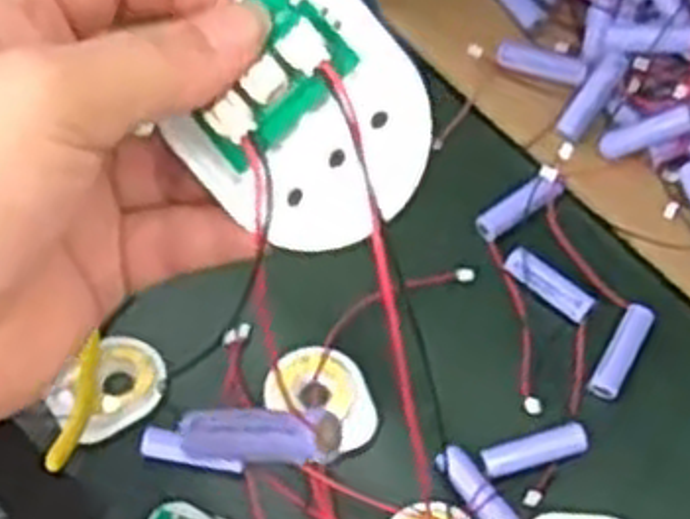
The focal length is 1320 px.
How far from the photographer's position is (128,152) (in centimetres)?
29.6

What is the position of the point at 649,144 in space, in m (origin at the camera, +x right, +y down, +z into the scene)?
(0.161, -0.060, 0.702)

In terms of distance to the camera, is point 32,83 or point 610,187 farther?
point 610,187

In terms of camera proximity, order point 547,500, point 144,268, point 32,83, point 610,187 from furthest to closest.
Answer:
point 610,187, point 547,500, point 144,268, point 32,83

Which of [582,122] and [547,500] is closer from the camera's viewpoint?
[547,500]

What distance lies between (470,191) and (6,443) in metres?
0.28

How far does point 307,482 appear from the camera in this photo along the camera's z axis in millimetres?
620

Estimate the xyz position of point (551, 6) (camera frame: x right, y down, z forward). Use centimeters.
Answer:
(11.8, -14.3, 76.6)

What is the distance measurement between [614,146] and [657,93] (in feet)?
0.12

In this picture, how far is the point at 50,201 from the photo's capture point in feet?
0.81

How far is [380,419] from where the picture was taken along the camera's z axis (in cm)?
64.5

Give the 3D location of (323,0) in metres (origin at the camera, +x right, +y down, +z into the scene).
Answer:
(-0.004, -0.054, 0.282)

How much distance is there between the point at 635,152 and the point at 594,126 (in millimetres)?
26

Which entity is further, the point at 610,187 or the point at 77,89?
the point at 610,187

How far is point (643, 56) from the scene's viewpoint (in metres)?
0.71

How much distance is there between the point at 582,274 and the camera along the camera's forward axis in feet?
2.25

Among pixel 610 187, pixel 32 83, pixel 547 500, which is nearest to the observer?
pixel 32 83

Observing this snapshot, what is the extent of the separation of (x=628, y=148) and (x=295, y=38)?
46.0cm

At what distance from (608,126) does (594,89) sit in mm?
22

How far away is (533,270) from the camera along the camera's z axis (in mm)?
677

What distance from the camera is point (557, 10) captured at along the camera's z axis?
0.77 m

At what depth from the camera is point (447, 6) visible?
2.432 feet
